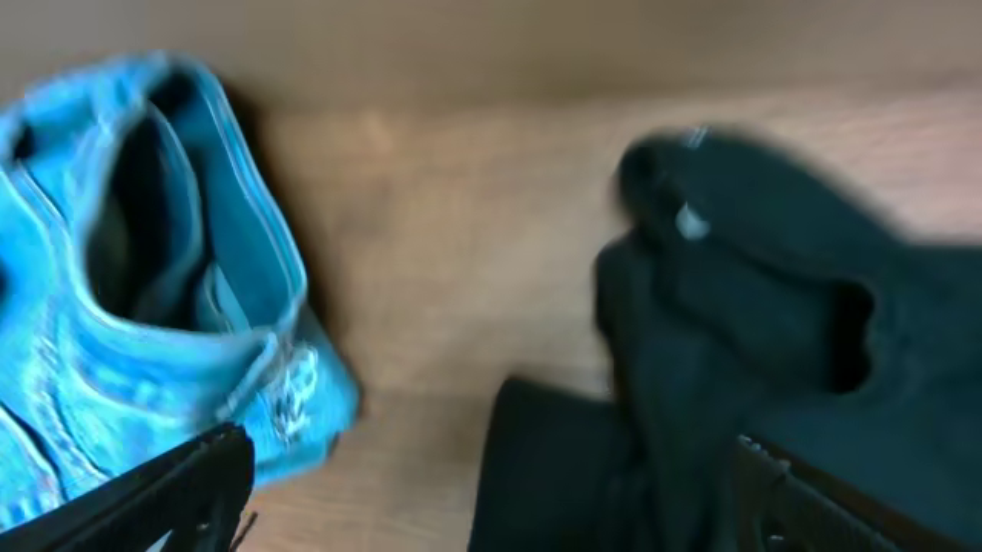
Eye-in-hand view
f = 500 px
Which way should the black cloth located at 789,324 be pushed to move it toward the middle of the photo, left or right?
left

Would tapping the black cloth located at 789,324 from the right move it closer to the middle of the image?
yes

